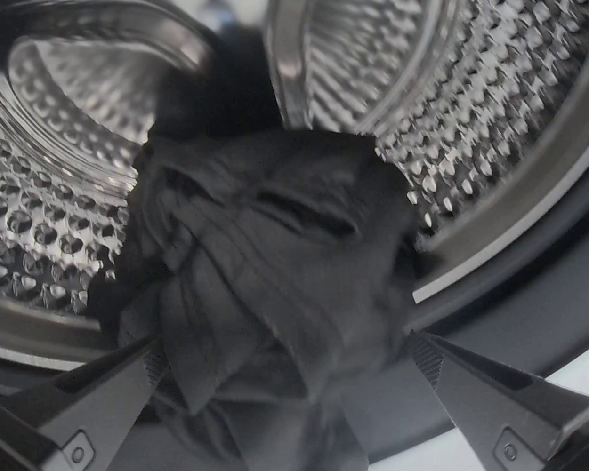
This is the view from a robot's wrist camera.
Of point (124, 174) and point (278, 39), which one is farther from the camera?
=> Point (124, 174) is further away.
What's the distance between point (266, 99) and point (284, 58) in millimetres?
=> Best guess: 45 millimeters.
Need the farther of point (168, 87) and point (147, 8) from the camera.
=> Point (168, 87) is further away.
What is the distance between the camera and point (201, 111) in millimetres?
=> About 212 millimeters.
